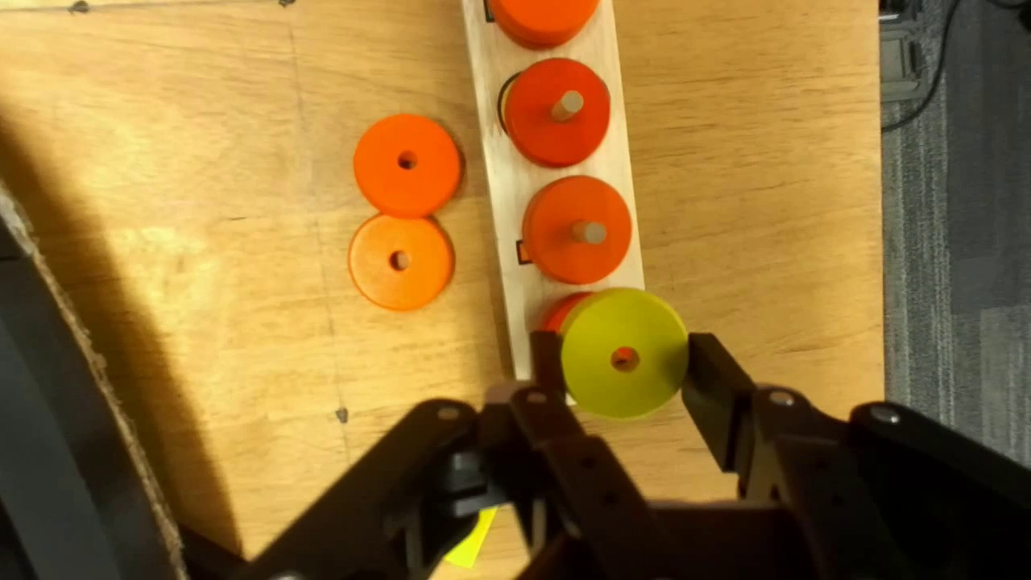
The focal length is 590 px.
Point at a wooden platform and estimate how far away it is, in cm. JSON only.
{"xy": [191, 107], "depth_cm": 21.0}
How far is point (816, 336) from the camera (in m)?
0.252
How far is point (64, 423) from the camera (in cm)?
17.0
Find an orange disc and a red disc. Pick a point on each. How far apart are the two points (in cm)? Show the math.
Orange disc: at (406, 154), depth ≈ 20.9 cm
Red disc: at (556, 143), depth ≈ 19.8 cm
Difference in the image plane ≈ 5.3 cm
Depth difference = 20.9 − 19.8 = 1.1 cm
Total distance = √(difference in the image plane² + depth difference²) = √(5.3² + 1.1²) = 5.4 cm
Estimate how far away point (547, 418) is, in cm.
11.9
